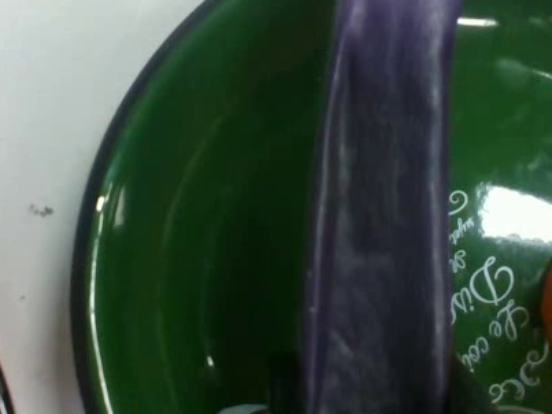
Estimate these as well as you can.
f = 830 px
Calculate the distance from the surface at (45, 392) to the surface at (56, 23). -> 12.0 cm
What's the straight distance from the surface at (84, 211) over to the surface at (406, 339)? -> 10.4 cm
If I drew a straight line from the surface at (19, 178) to the surface at (76, 354), how long would it be? -> 7.0 cm
depth of the surface at (56, 23) -> 27.3 cm
Guess how far the surface at (76, 354) is from the lens. -> 21.8 cm
Tell me the distance from the viewpoint to the surface at (84, 211). -> 22.8 cm
